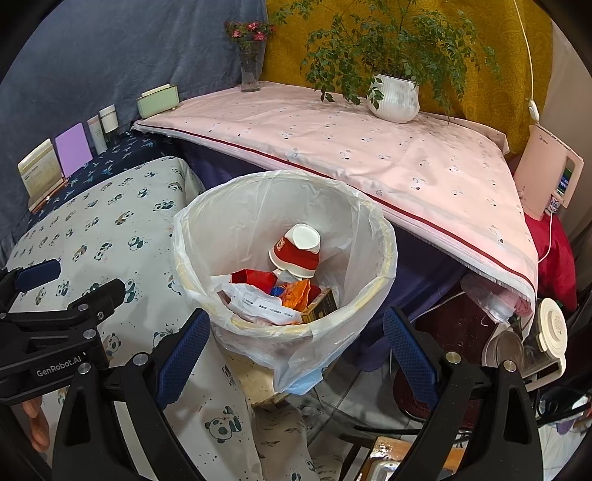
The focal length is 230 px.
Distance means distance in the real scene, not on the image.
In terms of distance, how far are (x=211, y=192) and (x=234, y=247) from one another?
0.111 meters

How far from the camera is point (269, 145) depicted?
365mm

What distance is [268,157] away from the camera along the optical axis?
0.368 meters

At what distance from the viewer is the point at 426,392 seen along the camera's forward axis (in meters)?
0.061

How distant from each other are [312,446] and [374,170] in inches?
34.57

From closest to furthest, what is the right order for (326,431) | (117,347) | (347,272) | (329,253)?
(117,347), (347,272), (329,253), (326,431)

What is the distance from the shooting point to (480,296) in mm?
263

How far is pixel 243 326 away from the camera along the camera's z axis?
0.559 ft

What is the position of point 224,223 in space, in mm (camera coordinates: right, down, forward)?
(-110, -37, 331)

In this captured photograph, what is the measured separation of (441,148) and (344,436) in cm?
96.3

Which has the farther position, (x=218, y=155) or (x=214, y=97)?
(x=214, y=97)

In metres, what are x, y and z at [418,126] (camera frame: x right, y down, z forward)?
(0.357, -0.361, 0.541)

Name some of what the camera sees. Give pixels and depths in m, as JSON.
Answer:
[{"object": "red cup", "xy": [296, 252], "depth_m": 0.382}]

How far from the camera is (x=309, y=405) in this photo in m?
0.715

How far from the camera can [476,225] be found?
0.229m

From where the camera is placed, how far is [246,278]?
331 mm

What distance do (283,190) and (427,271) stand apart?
37.8 cm

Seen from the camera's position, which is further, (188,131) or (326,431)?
(326,431)
